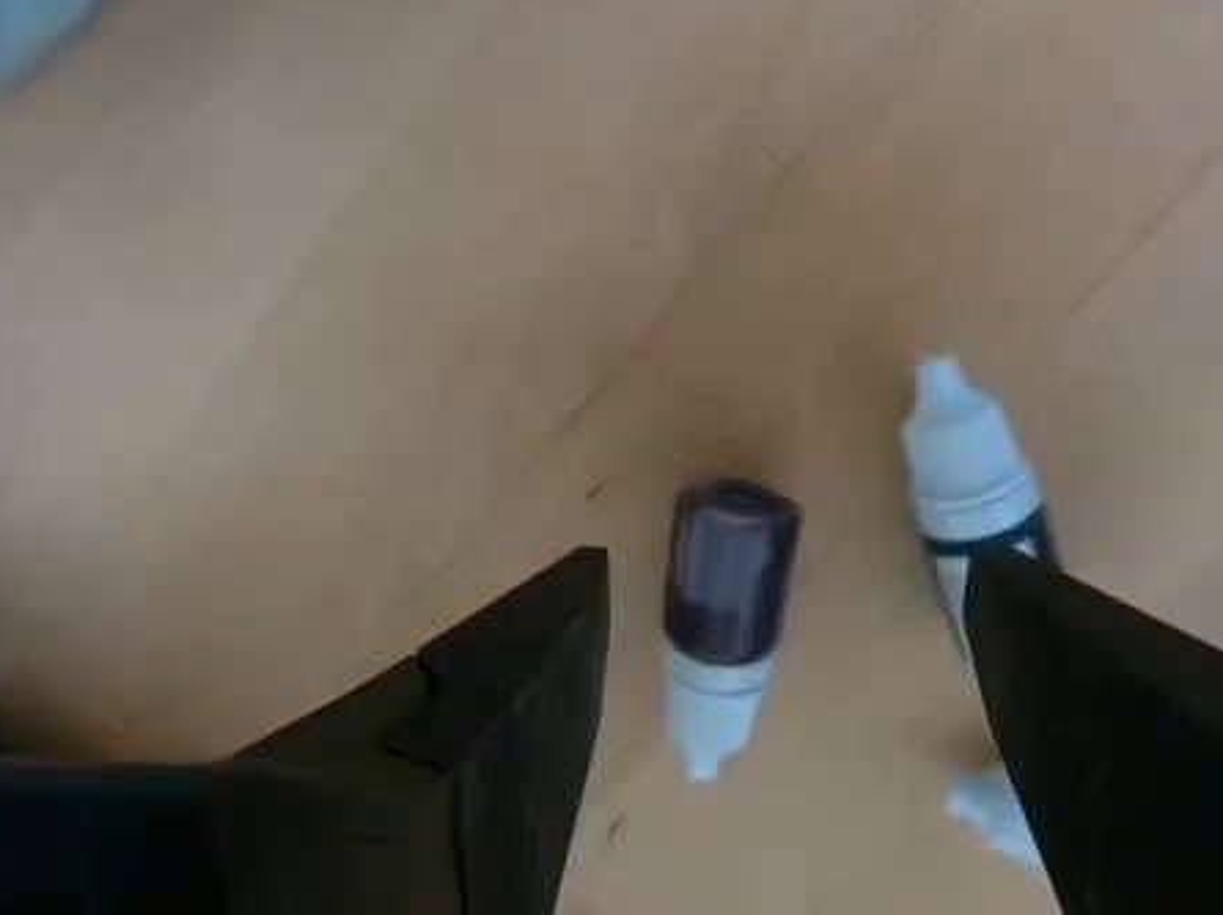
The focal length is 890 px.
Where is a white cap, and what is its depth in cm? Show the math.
Location: (713, 691)
Endpoints: (667, 712), (752, 722)
Size in the image = √((752 - 667)² + (722 - 712)²) = 86 px
Real size ≈ 1.4 cm
Depth = focal length × real size / size in the image = 890 × 1.4 / 86 = 14.5 cm
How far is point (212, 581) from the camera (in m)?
0.148
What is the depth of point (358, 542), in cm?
14.7
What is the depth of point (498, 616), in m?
0.083
